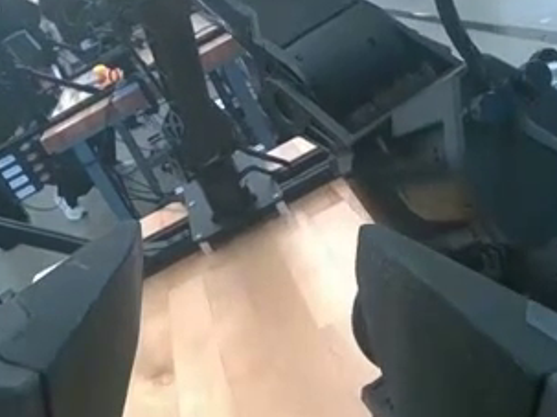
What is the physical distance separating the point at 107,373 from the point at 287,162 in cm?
77.1

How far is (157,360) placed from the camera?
2.084 ft

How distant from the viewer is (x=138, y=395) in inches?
23.60

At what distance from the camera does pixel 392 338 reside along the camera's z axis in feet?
0.325

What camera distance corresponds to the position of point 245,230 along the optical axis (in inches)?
31.19

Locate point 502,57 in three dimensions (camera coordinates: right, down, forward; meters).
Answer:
(0.922, -0.631, 2.568)

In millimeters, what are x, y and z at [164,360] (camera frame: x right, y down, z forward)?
(-121, 159, 629)

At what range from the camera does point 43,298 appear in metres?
0.070

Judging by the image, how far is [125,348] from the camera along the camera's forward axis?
0.089m

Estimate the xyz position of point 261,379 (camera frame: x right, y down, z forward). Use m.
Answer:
(-0.017, 0.151, 0.547)

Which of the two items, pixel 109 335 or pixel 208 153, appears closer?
pixel 109 335

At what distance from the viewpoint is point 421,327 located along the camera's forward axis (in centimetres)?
8.9

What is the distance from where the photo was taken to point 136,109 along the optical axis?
2.178 m

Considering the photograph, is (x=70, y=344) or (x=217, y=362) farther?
(x=217, y=362)

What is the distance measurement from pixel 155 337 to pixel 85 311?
0.636 metres

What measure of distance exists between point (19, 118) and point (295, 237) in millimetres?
2050

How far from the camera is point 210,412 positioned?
539 mm

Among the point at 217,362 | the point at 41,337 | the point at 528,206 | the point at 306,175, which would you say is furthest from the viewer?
the point at 306,175

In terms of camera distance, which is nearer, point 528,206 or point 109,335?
point 109,335

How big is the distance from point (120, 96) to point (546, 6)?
1978 millimetres

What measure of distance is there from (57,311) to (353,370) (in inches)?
18.42

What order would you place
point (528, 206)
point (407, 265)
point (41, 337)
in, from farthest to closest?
point (528, 206) > point (407, 265) > point (41, 337)

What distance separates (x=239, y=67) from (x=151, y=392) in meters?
1.604
